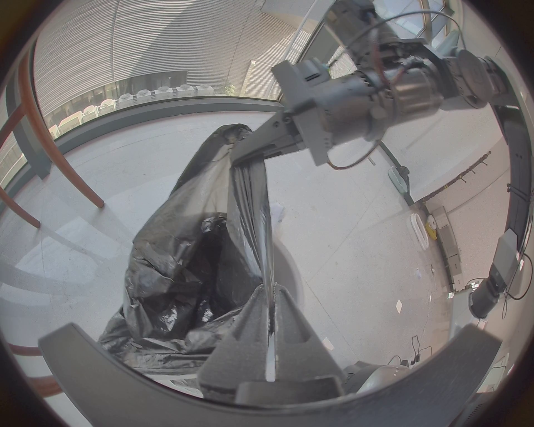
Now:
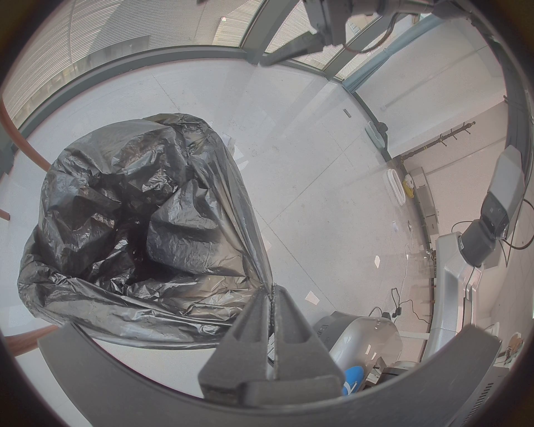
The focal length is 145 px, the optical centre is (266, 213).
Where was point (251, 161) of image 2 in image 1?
[294, 223]
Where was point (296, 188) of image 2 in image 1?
[330, 246]
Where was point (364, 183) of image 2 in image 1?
[389, 234]
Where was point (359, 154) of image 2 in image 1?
[385, 204]
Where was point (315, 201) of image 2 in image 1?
[347, 258]
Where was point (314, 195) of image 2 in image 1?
[346, 252]
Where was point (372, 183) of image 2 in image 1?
[397, 232]
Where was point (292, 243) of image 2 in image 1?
[326, 299]
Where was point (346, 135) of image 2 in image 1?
[372, 186]
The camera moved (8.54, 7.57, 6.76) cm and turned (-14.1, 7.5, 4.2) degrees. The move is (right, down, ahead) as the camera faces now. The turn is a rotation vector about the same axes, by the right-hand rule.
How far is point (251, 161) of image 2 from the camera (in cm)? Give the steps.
Same point in image 1: (294, 223)
Lens distortion: small
Corrected for the turn = (294, 223) rotated by (14.1, -7.5, -4.2) degrees = (274, 186)
Shift in y = 186 - 161 = 25 px
Pixels from centre = 186 - 213 = -27 px
Depth = (focal length × move down - pixels from centre × move ahead) / shift = (145 × 7.57 - (-27) × 6.76) / 25 = (1097.65 - (-182.52)) / 25 = 1280.17 / 25 = 51.2 cm
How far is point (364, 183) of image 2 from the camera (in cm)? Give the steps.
Same point in image 1: (389, 234)
Lens distortion: too large to triangulate
Estimated depth ≈ 89.9 cm
